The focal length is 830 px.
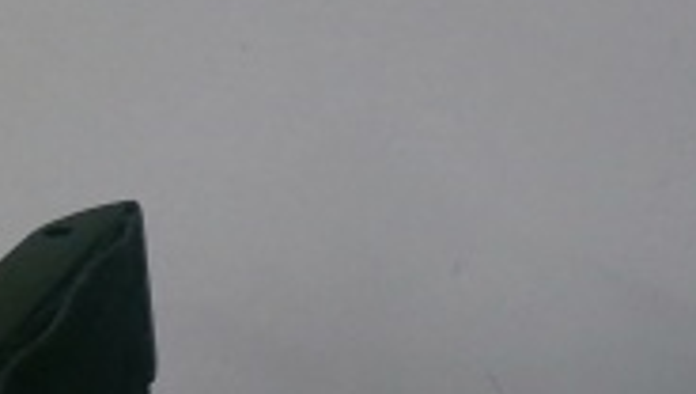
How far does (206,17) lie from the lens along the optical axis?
0.212 metres

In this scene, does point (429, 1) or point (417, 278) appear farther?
point (429, 1)

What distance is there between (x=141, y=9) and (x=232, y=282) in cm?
9.3

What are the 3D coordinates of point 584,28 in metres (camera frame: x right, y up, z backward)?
(0.058, 0.041, -0.197)

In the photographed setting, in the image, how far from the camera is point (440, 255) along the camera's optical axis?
6.19 inches

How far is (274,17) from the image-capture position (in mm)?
210

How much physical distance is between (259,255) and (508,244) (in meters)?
0.048

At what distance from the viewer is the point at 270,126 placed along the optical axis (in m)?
0.184

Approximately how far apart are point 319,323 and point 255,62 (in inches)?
2.97

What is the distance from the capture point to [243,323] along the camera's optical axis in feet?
0.497

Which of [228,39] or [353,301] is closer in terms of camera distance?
[353,301]

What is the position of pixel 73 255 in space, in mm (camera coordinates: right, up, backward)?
(-27, -6, -85)

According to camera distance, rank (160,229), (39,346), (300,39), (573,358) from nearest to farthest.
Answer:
(39,346)
(573,358)
(160,229)
(300,39)

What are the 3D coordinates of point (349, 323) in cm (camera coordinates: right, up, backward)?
(0.1, -2.3, -15.0)

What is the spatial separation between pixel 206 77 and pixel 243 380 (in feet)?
0.267

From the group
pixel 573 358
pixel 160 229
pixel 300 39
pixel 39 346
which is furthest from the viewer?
pixel 300 39

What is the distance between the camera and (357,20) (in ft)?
0.677

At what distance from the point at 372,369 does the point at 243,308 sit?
2.7 centimetres

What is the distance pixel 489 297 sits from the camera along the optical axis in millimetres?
150

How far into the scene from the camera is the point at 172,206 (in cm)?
17.1

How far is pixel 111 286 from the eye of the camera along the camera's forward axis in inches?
3.44

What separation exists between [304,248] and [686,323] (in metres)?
0.072

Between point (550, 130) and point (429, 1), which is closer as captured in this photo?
point (550, 130)
